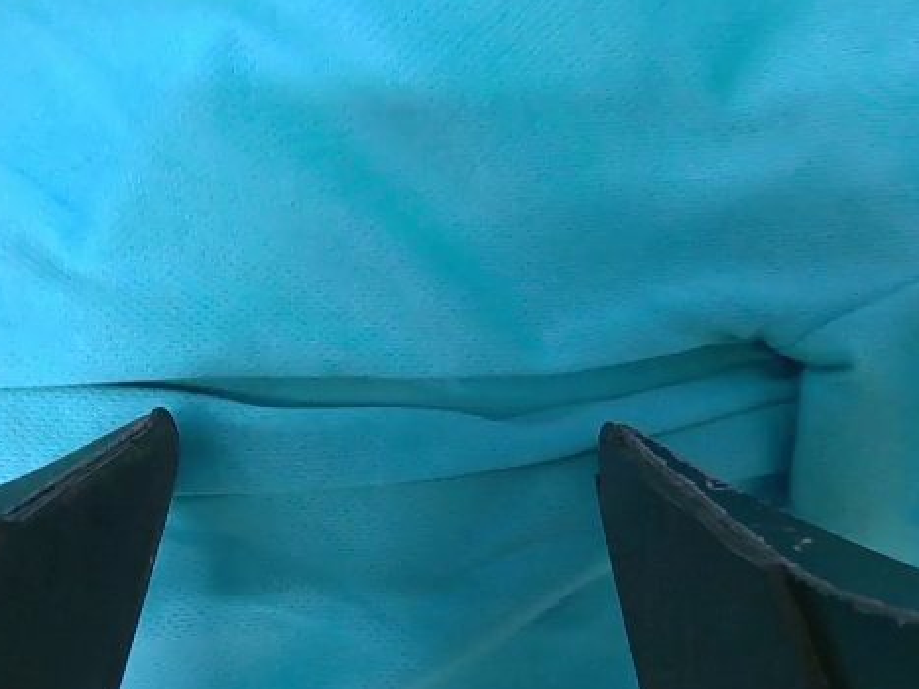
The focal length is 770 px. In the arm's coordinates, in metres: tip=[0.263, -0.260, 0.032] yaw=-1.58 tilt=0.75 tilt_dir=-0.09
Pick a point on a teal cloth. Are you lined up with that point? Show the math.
Teal cloth: at (414, 174)
Going straight down, the gripper lands at: (382, 428)
Gap right in the image ≈ 0.006 m
Gap up in the image ≈ 0.051 m
Image right, in the arm's axes = (cos(yaw), sin(yaw)) = (cos(-1.58), sin(-1.58)) = (-0.009, -1.000)
Image up, in the arm's axes = (-sin(yaw), cos(yaw)) = (1.000, -0.009)
Move = gap right * image right + gap up * image up = 0.006 * (-0.009, -1.000) + 0.051 * (1.000, -0.009) = (0.051, -0.006) m
New position = tip + move = (0.263, -0.260) + (0.051, -0.006) = (0.314, -0.266) m
Length of the move = sqrt(0.051^2 + (-0.006)^2) = 0.051 m
Lined up (within 0.02 m)? 0.051 >= 0.02, so no
